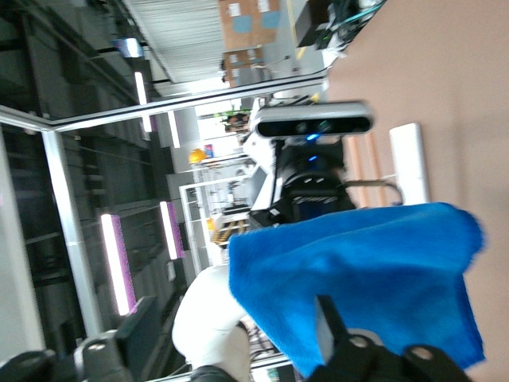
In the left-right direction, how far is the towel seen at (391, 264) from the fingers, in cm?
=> right by 8.6 cm
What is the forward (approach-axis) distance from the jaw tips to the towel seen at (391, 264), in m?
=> around 0.008 m
